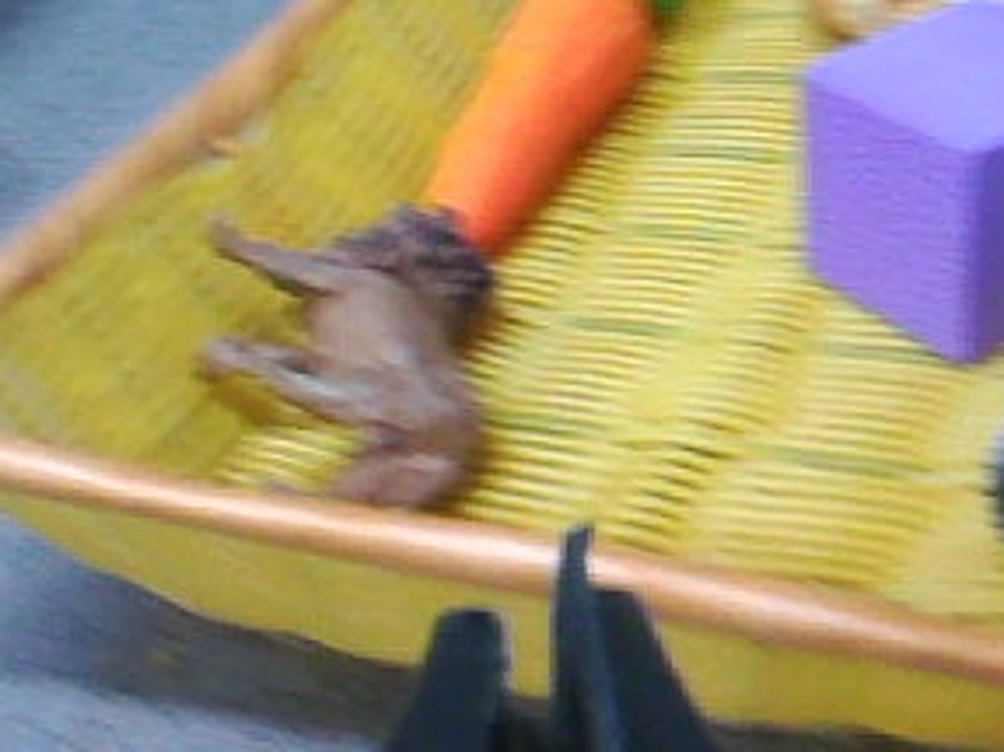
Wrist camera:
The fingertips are 160 millimeters off the table.
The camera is 247 millimeters above the table.
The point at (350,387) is 36 millimeters above the table.
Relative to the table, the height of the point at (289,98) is 50 millimeters.
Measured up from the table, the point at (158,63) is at 0 millimeters.
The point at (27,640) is 0 millimeters above the table.
